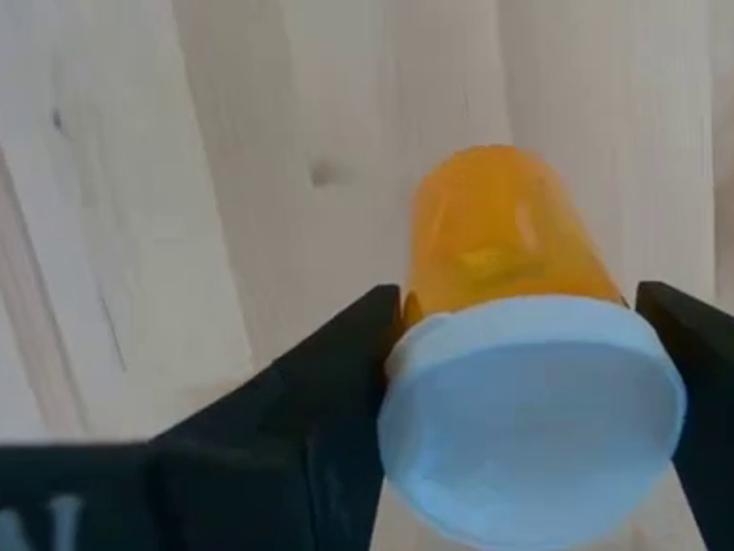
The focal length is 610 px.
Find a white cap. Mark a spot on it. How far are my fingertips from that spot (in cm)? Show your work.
Where the fingertips would meet: at (511, 312), depth: about 10.9 cm
White cap: at (533, 416), depth: about 8.2 cm
Forward = object depth - fingertip depth = 8.2 - 10.9 = -2.7 cm
Right of the fingertips: about 0.0 cm
Down from the fingertips: about 1.0 cm
Distance = sqrt(forward^2 + right^2 + down^2) = sqrt((-2.7)^2 + 0.0^2 + 1.0^2) = 2.9 cm
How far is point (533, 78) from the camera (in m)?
0.27
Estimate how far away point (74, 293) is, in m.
0.30
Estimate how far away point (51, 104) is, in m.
0.28
